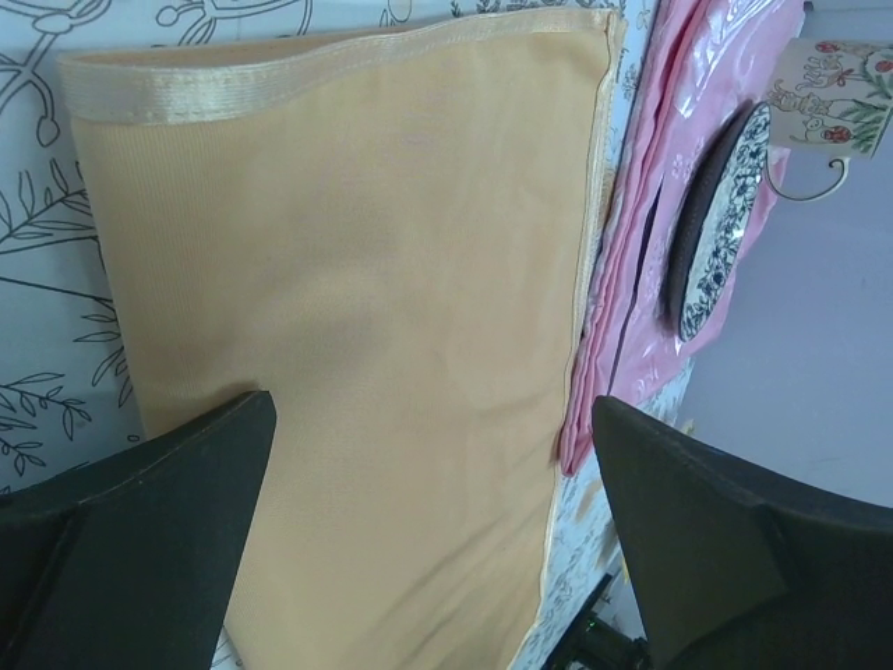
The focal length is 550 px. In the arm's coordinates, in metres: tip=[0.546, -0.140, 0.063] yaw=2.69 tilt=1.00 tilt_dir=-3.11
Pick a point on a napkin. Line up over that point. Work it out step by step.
Napkin: at (377, 323)
Spot straight below the gripper: (332, 365)
Offset right in the image ≈ 0.020 m
Offset up in the image ≈ 0.006 m
Image right, in the arm's axes = (cos(yaw), sin(yaw)) = (cos(2.69), sin(2.69)) = (-0.900, 0.436)
Image up, in the arm's axes = (-sin(yaw), cos(yaw)) = (-0.436, -0.900)
Move = offset right × image right + offset up × image up = 0.020 × (-0.900, 0.436) + 0.006 × (-0.436, -0.900) = (-0.021, 0.003) m
Goal = tip + move = (0.546, -0.140) + (-0.021, 0.003) = (0.525, -0.137) m
Length of the move = √((-0.021)² + 0.003²) = 0.021 m
Lined up already (within 0.02 m)? 0.021 ≥ 0.02, so no
